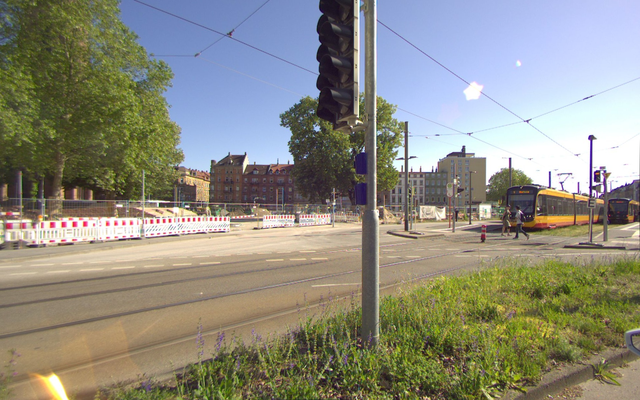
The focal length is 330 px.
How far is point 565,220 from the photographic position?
31016 millimetres

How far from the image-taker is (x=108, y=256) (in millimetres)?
10240

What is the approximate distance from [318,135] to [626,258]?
43348 mm

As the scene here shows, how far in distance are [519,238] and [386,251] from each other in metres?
9.55

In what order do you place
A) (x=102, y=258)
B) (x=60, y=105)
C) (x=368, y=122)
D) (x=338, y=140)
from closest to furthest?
(x=368, y=122), (x=102, y=258), (x=60, y=105), (x=338, y=140)

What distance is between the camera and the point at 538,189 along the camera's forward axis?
24.8 meters

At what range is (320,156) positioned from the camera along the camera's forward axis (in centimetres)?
4798

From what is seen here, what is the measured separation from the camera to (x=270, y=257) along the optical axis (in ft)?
31.7

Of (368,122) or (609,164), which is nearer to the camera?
(368,122)

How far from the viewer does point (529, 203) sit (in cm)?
2521

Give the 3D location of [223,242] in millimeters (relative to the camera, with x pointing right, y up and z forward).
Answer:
(-4337, -1685, 14387)

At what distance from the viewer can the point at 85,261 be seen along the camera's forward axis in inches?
357

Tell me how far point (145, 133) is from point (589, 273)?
29626 mm

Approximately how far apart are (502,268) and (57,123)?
1117 inches

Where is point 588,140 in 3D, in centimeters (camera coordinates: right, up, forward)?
(1171, 261, 1444)

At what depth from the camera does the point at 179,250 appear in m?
11.3

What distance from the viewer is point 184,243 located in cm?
1441

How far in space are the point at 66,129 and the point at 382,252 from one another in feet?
89.4

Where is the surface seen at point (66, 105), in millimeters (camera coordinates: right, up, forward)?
(-19266, 7040, 24737)

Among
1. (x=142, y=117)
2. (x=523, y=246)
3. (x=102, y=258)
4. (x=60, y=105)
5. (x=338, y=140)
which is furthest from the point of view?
(x=338, y=140)

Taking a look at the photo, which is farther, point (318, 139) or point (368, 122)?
point (318, 139)

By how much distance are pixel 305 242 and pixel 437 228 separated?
12662mm
